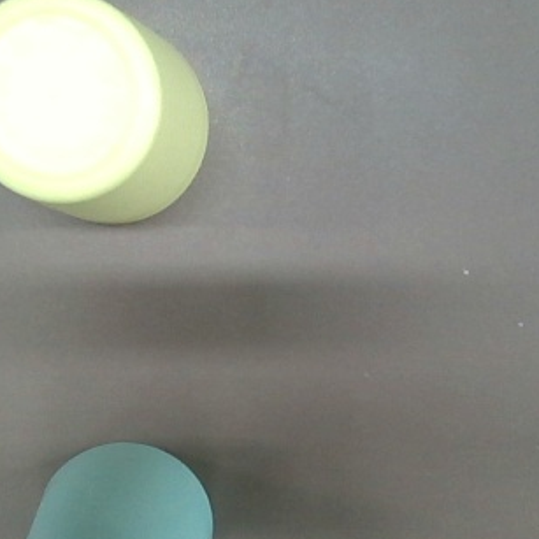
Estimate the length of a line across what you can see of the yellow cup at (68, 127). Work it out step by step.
Actual size ≈ 5.5 cm
Endpoints: (28, 195), (133, 19)
Size in the image = √((133 − 28)² + (195 − 19)²) = 205 px
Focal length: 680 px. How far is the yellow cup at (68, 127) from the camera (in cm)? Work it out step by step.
Depth = focal length × actual size / size in the image = 680 × 5.5 / 205 = 18.2 cm
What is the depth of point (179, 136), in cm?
21.6
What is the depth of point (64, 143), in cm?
18.3
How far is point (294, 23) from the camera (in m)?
0.26
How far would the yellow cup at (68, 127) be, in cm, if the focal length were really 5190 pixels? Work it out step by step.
Depth = focal length × actual size / size in the image = 5190 × 5.5 / 205 = 139.2 cm
